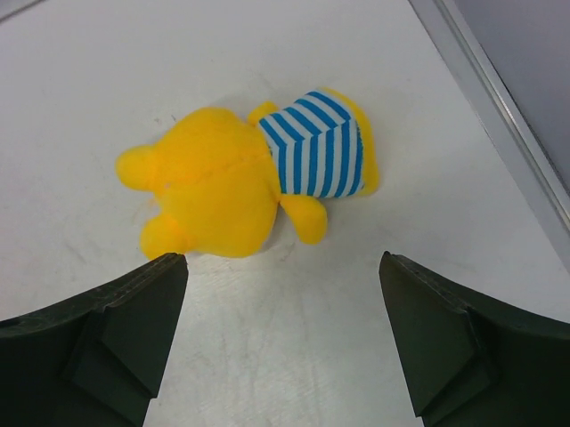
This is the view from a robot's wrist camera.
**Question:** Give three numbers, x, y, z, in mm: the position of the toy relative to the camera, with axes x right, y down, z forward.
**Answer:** (-45, -28, 252)

